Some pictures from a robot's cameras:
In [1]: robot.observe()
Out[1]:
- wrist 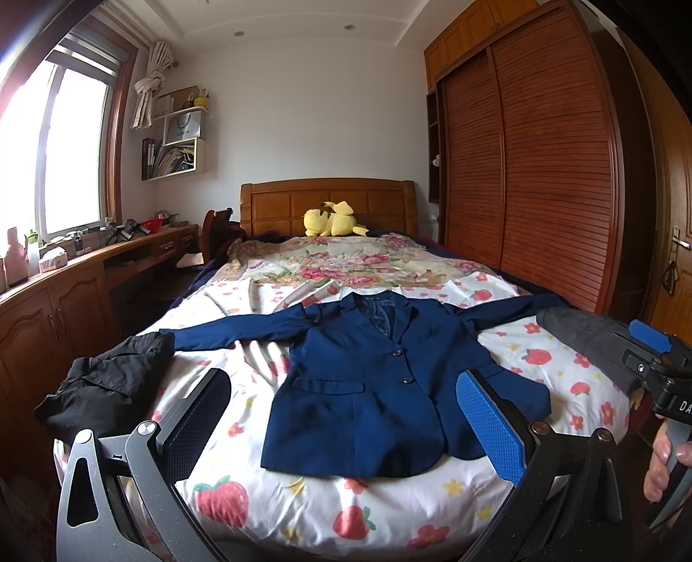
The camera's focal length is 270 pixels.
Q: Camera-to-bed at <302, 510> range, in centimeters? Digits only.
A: 22
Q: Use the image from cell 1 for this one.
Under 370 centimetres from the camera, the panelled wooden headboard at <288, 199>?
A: yes
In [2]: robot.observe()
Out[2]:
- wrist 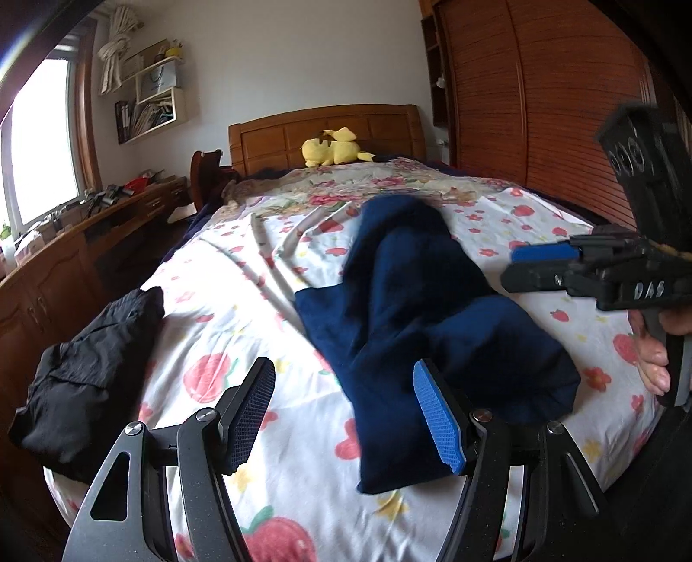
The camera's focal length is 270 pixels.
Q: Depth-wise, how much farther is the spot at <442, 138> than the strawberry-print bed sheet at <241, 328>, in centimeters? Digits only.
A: 160
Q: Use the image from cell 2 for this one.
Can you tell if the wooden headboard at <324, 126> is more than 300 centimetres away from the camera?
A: no
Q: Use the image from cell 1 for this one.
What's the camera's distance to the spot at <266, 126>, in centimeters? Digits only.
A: 178
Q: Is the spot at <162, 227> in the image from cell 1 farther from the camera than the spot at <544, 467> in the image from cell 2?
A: yes
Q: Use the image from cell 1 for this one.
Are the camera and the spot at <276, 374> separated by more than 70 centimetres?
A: no
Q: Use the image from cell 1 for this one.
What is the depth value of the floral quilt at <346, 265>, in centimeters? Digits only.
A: 137
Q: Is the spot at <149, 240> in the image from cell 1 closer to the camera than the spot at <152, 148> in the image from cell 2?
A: yes
